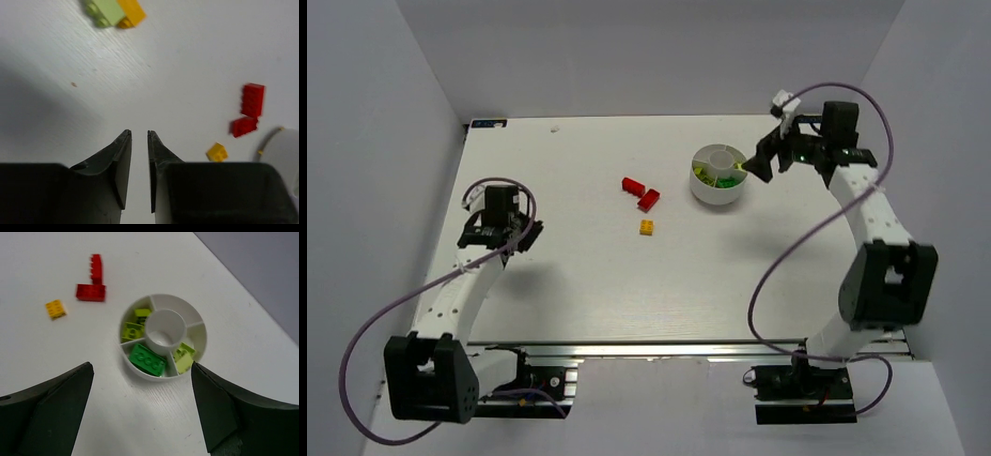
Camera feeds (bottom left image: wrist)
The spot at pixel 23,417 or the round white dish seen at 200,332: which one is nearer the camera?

The spot at pixel 23,417

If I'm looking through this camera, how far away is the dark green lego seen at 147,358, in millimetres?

308 mm

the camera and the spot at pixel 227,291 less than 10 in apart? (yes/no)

No

